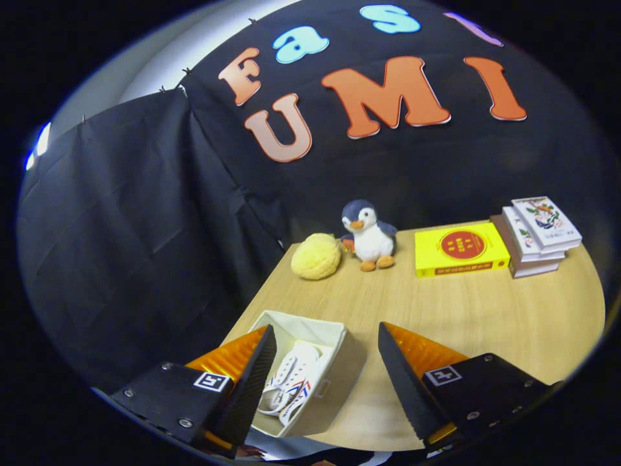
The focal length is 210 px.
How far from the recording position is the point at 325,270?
24.84 inches

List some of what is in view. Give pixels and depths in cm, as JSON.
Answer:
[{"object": "wooden table", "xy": [484, 311], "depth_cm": 30.4}]

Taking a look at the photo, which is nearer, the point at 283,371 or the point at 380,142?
the point at 283,371

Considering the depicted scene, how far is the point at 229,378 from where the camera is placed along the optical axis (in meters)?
0.065

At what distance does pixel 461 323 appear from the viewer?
315 mm

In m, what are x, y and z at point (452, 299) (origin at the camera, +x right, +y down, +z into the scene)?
(0.318, 0.171, 0.379)

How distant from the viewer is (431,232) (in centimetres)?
56.7

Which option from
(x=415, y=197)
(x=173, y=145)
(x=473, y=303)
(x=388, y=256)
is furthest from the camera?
(x=173, y=145)

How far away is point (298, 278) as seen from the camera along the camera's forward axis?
703mm

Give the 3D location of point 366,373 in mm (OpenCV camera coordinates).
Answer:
(105, 316, 318)

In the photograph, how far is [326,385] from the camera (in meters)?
0.228

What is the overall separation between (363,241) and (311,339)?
33.9cm

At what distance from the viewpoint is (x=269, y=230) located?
3.814ft

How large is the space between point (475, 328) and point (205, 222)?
1.156 m

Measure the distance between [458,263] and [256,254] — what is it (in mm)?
1000

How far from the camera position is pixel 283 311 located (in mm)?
588

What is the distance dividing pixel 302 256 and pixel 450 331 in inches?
18.49

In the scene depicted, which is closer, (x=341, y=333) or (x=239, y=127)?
(x=341, y=333)
